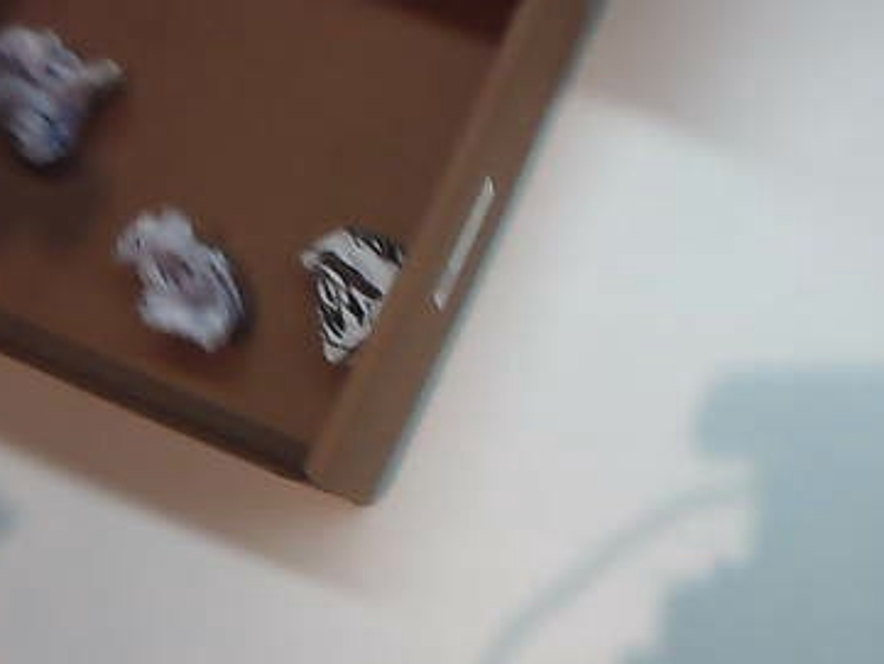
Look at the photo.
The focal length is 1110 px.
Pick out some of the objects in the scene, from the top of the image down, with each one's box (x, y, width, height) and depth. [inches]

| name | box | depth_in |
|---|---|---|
| crumpled paper ball | [115, 211, 132, 142] | 14.4 |
| crumpled paper ball | [301, 228, 105, 137] | 14.0 |

